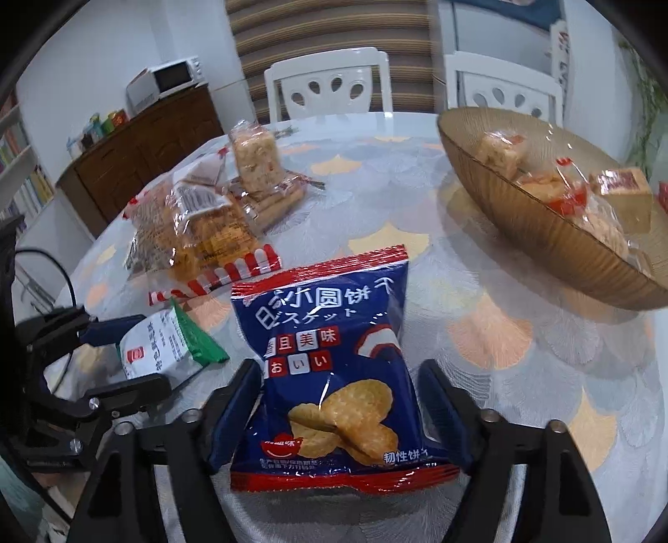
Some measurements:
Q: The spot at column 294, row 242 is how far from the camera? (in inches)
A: 7.6in
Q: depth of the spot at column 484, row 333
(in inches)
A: 4.9in
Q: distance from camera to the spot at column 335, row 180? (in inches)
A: 9.6in
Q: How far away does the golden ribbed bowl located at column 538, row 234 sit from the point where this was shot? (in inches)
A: 3.8in
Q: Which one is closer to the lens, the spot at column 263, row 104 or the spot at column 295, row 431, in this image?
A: the spot at column 295, row 431
